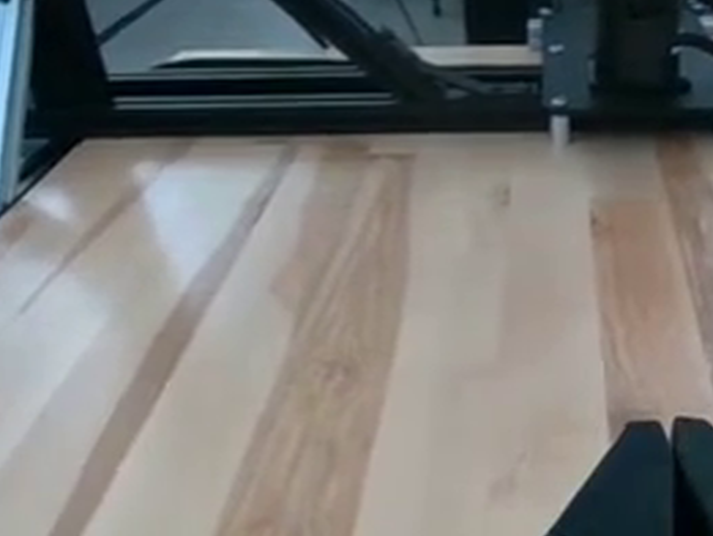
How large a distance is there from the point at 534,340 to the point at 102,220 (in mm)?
265

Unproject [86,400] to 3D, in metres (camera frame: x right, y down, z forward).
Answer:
(-0.105, 0.054, 0.389)

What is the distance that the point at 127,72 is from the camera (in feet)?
2.220

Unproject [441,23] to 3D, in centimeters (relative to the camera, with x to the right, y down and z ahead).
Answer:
(9.7, -27.0, 99.7)

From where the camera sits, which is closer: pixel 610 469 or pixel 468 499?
pixel 610 469

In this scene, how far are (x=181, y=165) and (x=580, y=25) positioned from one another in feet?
1.011

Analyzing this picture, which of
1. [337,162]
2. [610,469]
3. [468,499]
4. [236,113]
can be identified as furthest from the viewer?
[236,113]

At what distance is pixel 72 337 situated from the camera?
1.414 ft

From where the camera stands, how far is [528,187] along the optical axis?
0.504m

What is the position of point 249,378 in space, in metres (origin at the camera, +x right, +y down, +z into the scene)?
(-0.041, 0.046, 0.386)

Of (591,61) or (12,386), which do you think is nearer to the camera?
(12,386)

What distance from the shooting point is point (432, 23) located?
998mm

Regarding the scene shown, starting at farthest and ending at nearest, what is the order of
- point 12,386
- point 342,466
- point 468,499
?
1. point 12,386
2. point 342,466
3. point 468,499

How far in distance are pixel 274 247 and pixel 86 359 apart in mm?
109

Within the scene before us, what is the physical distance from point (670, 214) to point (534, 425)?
0.185 meters

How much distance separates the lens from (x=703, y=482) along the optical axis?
3.05 inches

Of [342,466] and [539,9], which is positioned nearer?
[342,466]

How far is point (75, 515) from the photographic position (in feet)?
1.088

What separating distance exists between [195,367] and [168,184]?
194 millimetres

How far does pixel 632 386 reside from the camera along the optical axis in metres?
0.342

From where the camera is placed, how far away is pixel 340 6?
56.5 cm

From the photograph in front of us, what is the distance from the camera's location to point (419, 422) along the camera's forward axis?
0.345 metres

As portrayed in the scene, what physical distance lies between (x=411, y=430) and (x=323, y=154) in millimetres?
274
